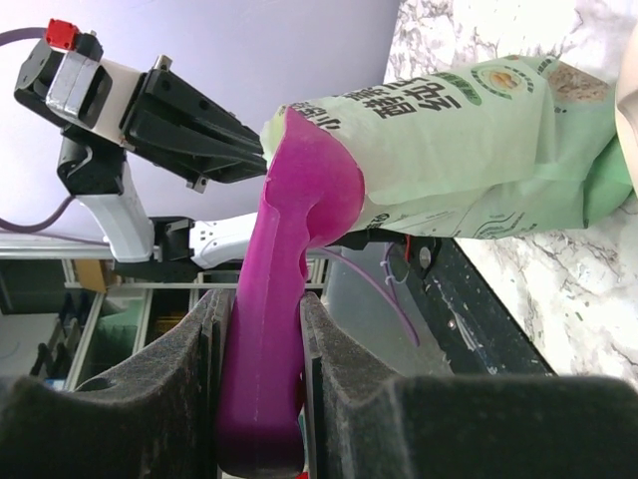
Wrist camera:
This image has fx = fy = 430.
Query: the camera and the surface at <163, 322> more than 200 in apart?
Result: No
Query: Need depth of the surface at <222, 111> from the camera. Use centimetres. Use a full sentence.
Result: The camera is separated from the surface at <222, 111> by 34.8 cm.
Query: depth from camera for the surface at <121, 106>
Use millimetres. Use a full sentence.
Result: In camera coordinates, the surface at <121, 106> has a depth of 317 mm.
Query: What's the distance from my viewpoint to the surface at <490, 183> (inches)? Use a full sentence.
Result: The surface at <490, 183> has a depth from the camera of 10.8 in.
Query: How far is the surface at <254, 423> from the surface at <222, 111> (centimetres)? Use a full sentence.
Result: The direct distance between the surface at <254, 423> and the surface at <222, 111> works out to 29.5 cm.
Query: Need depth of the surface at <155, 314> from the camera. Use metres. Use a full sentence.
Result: The depth of the surface at <155, 314> is 2.666 m.
